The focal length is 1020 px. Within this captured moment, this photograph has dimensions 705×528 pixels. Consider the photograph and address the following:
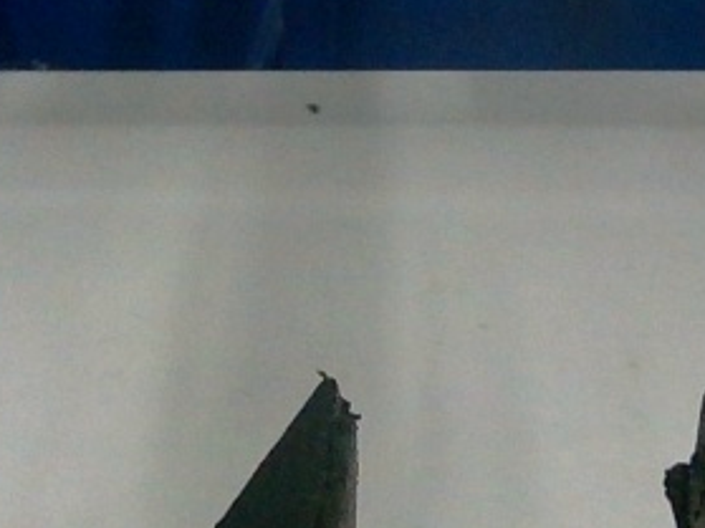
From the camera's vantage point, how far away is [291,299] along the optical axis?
1.176 feet

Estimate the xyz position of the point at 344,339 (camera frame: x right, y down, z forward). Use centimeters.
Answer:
(-0.2, 2.5, 34.5)

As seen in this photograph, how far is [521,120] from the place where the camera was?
41.8cm

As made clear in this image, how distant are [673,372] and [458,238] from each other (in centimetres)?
9.2

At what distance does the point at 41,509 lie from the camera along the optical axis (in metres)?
0.309

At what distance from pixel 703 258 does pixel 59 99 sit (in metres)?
0.274

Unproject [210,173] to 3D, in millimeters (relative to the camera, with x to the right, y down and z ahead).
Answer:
(-55, -36, 404)

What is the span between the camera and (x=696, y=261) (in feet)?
1.181

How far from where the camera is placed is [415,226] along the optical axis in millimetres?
379

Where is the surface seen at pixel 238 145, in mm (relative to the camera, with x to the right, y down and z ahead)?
(-45, -49, 415)

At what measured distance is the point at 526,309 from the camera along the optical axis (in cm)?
34.9

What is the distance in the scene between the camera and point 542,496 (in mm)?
301

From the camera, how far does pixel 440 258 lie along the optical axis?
0.367 meters

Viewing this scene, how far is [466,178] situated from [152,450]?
0.158 m

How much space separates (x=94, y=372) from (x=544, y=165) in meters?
0.186

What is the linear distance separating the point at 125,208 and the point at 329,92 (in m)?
0.102

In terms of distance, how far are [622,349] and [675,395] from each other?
2.3 centimetres

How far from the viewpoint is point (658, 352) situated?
0.334m
